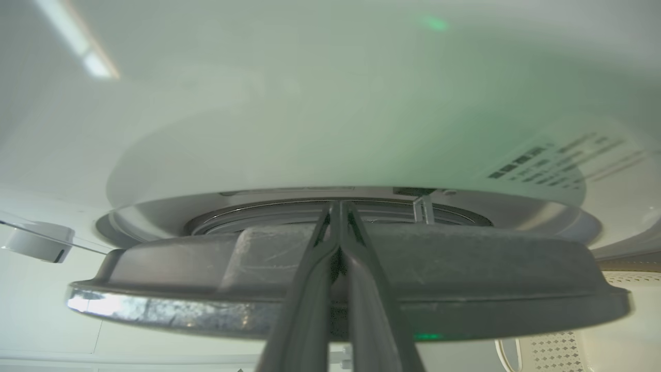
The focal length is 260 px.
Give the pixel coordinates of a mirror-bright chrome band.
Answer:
(154, 310)

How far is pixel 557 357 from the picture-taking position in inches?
15.16
